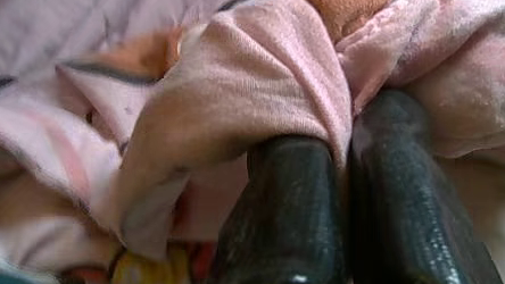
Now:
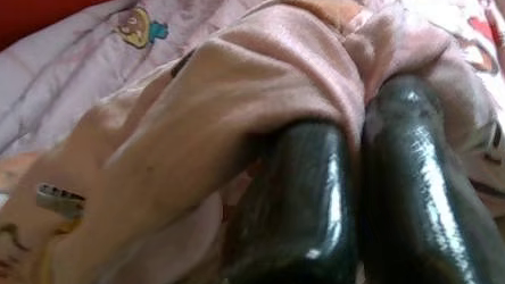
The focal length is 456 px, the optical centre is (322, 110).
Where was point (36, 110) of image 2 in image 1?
[122, 6]
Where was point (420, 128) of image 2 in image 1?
on the gripper
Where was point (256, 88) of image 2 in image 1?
moved
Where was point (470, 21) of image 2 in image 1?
out of view
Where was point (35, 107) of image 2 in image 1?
[120, 1]
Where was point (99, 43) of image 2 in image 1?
out of view
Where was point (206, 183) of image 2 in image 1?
on the gripper
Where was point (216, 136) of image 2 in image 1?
moved
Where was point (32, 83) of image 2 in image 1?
out of view
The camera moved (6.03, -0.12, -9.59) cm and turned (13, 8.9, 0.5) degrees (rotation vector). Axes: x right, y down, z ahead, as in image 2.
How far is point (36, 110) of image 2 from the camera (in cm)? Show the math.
In image 1: (122, 6)
Lens distortion: small
Without the rotation = (122, 6) rotated by (-13, -8.9, -0.5) degrees = (37, 109)
Disparity in x = 37 - 36 = 1 px, too small to triangulate
Depth ≈ 47.4 cm
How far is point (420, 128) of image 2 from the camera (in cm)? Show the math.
In image 1: it moves with the camera, so can't triangulate
Depth ≈ 6.9 cm
